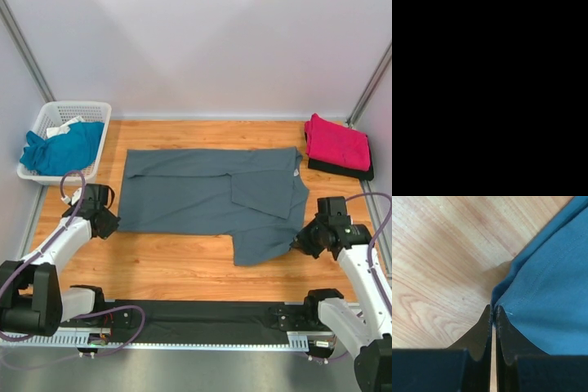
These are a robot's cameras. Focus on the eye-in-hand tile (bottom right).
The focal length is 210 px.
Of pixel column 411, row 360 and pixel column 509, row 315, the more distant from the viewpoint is pixel column 509, row 315.
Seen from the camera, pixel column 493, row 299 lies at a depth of 17 cm.
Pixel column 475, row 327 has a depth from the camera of 11 cm.
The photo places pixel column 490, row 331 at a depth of 10 cm.
